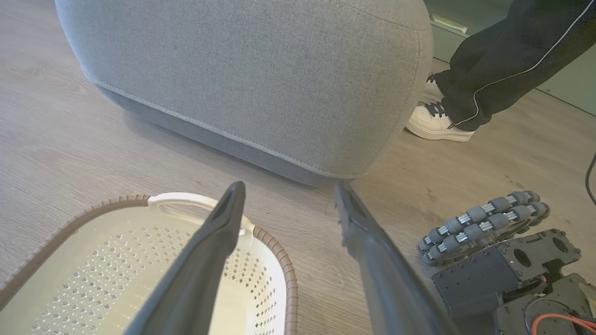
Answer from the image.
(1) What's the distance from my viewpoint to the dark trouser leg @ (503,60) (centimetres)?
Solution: 54.9
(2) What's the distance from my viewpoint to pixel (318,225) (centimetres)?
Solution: 43.5
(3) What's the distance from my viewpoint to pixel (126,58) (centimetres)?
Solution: 33.1
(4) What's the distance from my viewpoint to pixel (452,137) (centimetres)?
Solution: 75.3
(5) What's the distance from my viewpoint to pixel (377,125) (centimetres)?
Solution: 29.8
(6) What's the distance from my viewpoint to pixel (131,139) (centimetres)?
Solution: 46.8
